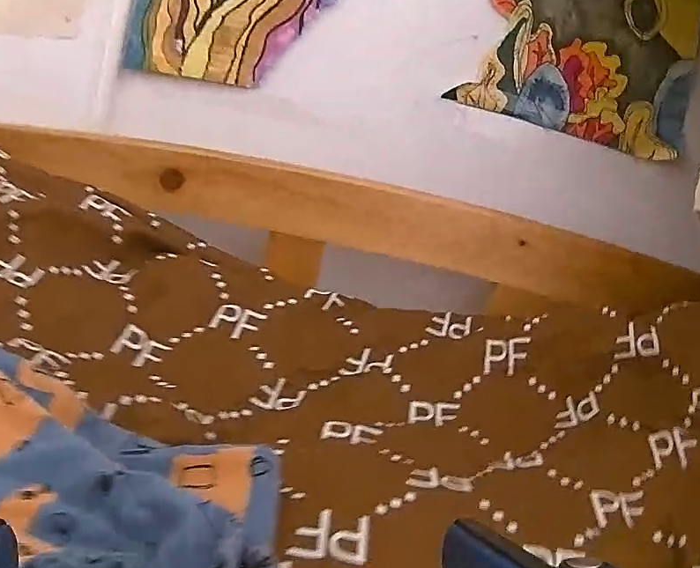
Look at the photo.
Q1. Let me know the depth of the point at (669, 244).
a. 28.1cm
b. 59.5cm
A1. b. 59.5cm

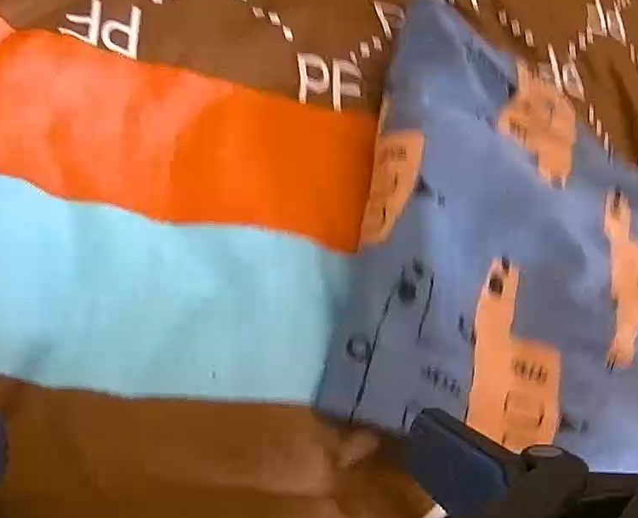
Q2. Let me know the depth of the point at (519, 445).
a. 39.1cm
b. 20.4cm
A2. b. 20.4cm

